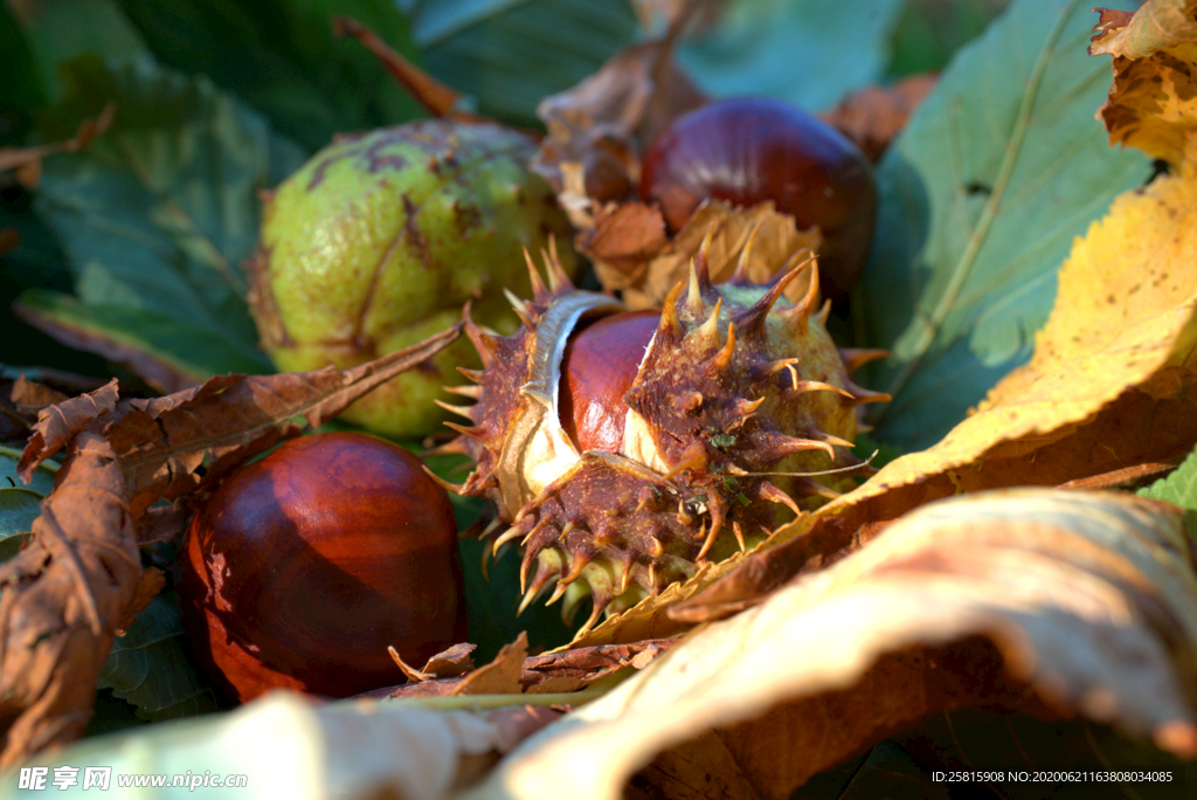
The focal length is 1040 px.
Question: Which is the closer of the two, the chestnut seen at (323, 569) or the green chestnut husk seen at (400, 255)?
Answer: the chestnut

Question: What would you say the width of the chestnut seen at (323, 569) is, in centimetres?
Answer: 3.0cm

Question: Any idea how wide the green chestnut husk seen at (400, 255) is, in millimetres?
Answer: 45mm

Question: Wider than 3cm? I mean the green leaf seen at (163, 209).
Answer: yes

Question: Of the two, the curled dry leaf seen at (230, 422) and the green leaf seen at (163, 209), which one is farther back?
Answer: the green leaf

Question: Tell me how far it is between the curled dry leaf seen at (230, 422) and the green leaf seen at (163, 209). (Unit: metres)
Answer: 0.076m

